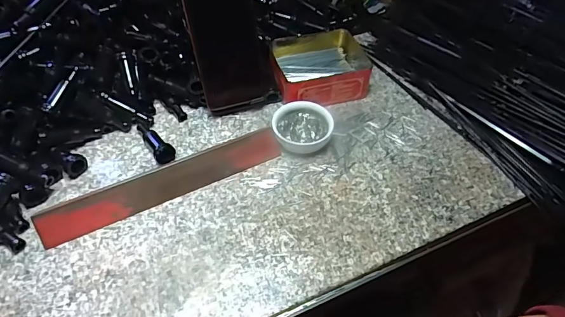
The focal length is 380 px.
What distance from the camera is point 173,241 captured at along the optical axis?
0.380 metres

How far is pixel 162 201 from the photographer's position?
0.407 metres

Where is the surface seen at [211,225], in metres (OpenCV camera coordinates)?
(-0.073, 0.069, 0.392)

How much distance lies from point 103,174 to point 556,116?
0.524 m

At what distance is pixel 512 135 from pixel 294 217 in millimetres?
278

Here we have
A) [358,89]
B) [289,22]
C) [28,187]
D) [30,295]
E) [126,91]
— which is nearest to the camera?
[30,295]

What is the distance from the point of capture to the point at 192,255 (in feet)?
1.219

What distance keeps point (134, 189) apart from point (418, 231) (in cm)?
29.6

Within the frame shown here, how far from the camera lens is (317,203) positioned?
16.24 inches

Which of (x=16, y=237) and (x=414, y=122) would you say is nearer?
(x=16, y=237)

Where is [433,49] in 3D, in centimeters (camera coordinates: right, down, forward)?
(21.6, -15.6, 54.3)

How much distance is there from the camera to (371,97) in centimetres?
52.7

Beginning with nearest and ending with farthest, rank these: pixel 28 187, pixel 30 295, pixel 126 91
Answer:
pixel 30 295, pixel 28 187, pixel 126 91

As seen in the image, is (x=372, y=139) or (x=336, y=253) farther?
(x=372, y=139)

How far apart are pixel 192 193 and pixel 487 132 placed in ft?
1.179

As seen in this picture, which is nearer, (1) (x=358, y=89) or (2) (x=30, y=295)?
(2) (x=30, y=295)

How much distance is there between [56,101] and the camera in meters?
0.429

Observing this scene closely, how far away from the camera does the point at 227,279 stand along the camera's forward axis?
13.98 inches

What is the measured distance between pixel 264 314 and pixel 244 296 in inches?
0.97

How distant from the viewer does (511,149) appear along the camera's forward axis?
17.75 inches

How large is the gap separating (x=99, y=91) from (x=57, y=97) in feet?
0.155

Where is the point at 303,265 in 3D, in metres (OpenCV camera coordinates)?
(0.020, 0.103, 0.365)

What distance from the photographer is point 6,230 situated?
1.223ft
